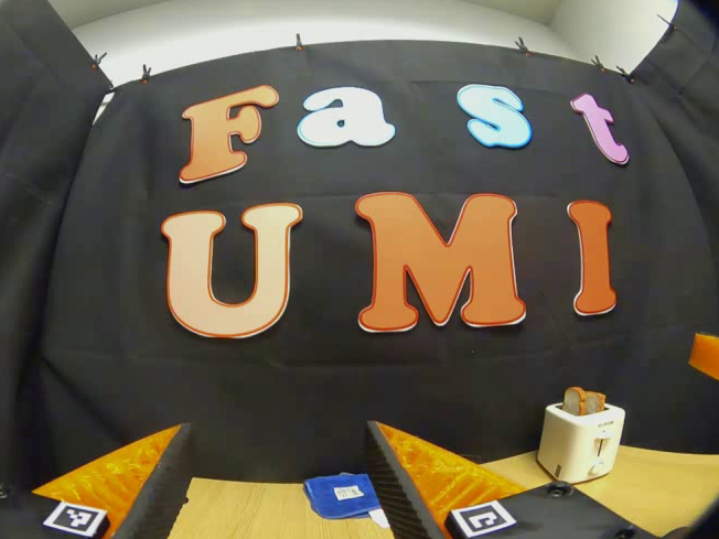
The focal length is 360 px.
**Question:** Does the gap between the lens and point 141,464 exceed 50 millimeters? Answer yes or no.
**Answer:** yes

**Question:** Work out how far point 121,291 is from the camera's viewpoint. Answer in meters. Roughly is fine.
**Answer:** approximately 0.64 meters

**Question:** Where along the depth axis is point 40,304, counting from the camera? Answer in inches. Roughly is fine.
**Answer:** approximately 22 inches

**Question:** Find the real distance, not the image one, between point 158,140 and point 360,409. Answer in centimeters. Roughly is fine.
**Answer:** approximately 91 centimeters

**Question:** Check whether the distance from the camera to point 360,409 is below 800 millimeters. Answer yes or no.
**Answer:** yes

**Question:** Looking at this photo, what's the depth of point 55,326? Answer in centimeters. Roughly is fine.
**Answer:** approximately 57 centimeters

